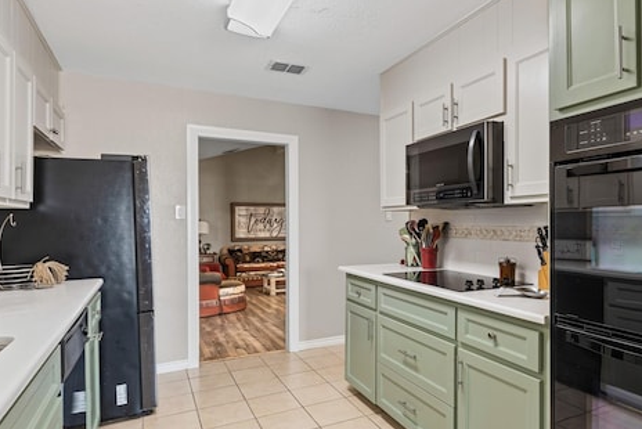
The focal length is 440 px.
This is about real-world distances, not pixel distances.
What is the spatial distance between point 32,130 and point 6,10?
659 mm

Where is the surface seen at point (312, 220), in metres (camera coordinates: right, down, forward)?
(-0.07, 0.06, 4.34)

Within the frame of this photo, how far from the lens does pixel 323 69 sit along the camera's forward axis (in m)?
3.33

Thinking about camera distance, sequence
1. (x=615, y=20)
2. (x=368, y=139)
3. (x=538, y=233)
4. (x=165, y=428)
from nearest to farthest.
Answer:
(x=615, y=20) → (x=538, y=233) → (x=165, y=428) → (x=368, y=139)

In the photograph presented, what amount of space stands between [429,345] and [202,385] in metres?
2.03

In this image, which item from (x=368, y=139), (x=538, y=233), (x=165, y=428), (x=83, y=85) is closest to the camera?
(x=538, y=233)

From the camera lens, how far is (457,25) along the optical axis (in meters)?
2.48

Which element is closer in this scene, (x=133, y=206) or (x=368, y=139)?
(x=133, y=206)

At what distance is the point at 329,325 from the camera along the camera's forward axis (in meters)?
4.42

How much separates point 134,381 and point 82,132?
1957 mm

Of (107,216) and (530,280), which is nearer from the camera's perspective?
(530,280)

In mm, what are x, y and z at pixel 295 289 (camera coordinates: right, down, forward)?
(-228, 715, 4246)

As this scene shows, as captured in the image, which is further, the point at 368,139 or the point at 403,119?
the point at 368,139

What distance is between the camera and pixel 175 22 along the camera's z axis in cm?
263

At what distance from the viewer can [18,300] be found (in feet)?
7.09

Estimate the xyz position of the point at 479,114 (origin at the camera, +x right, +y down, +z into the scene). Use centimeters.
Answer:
(85, -54, 228)

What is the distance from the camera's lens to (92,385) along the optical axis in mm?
2415

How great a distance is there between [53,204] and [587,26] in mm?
2858

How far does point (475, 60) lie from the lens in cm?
234

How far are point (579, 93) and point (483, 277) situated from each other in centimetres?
150

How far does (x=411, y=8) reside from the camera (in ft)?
7.66

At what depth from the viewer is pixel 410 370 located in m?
2.37

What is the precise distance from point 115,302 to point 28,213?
27.4 inches
